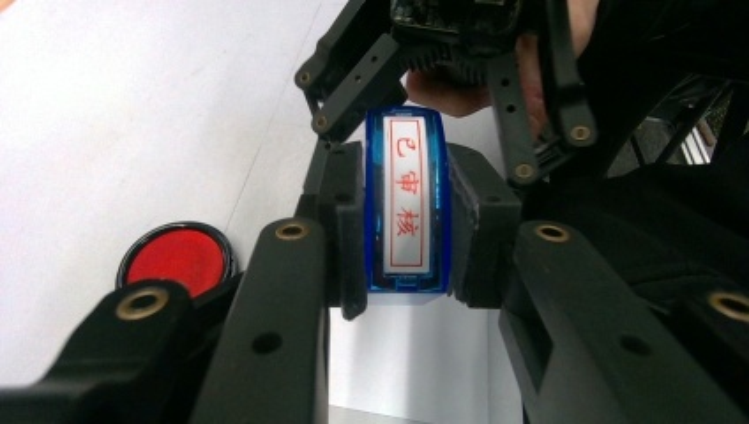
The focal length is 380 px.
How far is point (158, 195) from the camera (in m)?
0.275
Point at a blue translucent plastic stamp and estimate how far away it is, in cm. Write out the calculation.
Position in the image: (407, 216)
Edges: (407, 106), (407, 292)
Span in the image = 292 - 106 = 186 px
Physical span ≈ 5.3 cm
Depth = focal length * physical span / span in the image = 380 * 5.3 / 186 = 10.8 cm
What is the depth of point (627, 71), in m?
0.336
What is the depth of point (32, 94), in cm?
32.2
